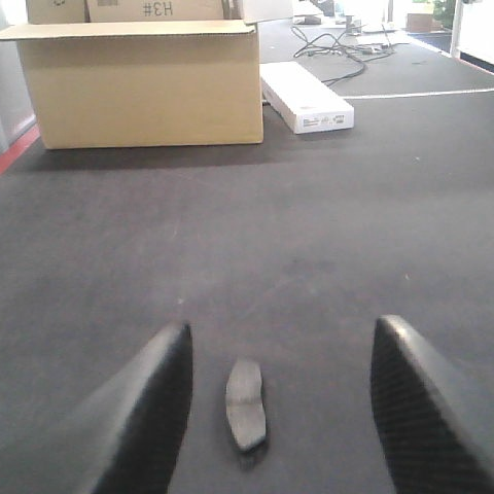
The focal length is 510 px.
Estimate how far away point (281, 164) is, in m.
0.964
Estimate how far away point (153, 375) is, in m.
0.096
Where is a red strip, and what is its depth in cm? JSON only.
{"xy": [0, 165], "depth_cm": 99.8}
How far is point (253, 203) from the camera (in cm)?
81.9
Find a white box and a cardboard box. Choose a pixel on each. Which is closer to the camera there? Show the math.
White box: pixel (309, 107), depth ≈ 113.9 cm
Cardboard box: pixel (112, 84), depth ≈ 98.8 cm
Compare the depths: 98.8 < 113.9
Closer: cardboard box
